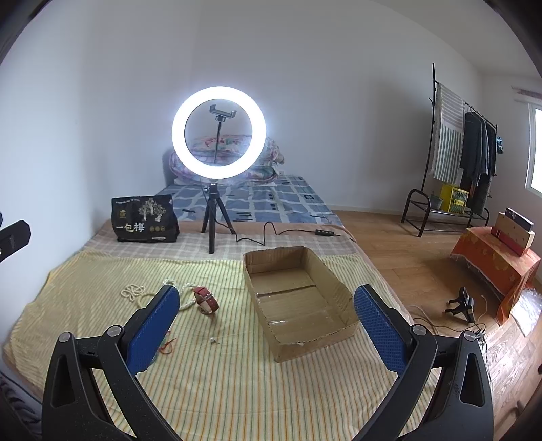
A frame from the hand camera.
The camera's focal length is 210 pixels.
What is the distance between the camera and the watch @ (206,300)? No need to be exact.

14 in

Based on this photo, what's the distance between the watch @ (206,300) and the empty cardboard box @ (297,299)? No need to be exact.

8 in

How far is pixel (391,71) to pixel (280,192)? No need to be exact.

67 in

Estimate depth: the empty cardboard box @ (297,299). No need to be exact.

17 in

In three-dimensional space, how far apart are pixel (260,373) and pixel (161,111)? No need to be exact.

54 in

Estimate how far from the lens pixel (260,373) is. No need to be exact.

11 in

